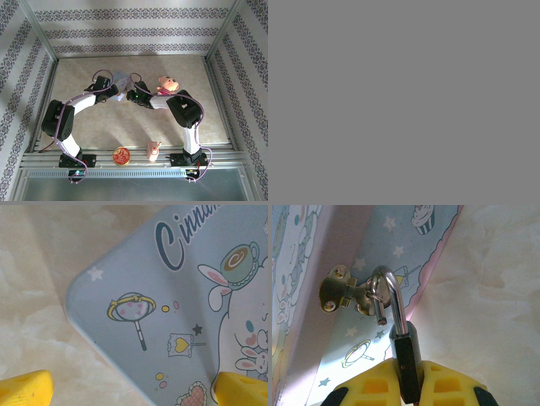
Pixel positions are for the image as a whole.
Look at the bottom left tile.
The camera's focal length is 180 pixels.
For pointing straight at the pale blue rectangular tin at 140,286, is the needed shift up or down in the camera frame?
Answer: up
Which way is the pale blue rectangular tin at 140,286 from the fingertips, left or right, and how far? Measure in millimetres.
Answer: right by 1
How far past the fingertips, in the pointing direction, is the pale blue rectangular tin at 140,286? Measure in millimetres. Number only.
Answer: 14
